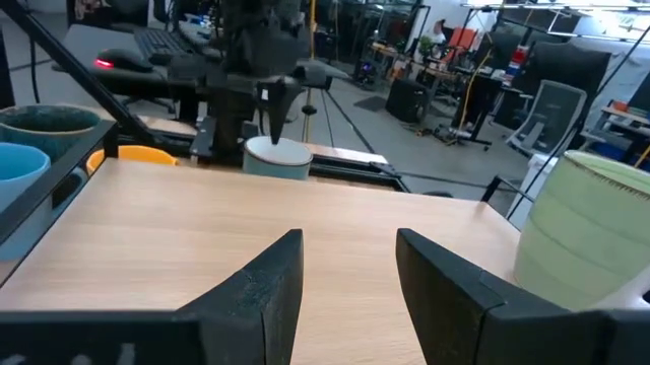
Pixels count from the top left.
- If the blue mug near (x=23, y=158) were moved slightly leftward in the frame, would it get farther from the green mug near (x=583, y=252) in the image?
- Yes
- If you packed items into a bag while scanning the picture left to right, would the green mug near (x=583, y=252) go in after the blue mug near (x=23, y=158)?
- Yes
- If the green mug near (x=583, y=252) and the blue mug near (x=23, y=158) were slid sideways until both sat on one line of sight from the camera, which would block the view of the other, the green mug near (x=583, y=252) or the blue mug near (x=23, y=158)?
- The green mug
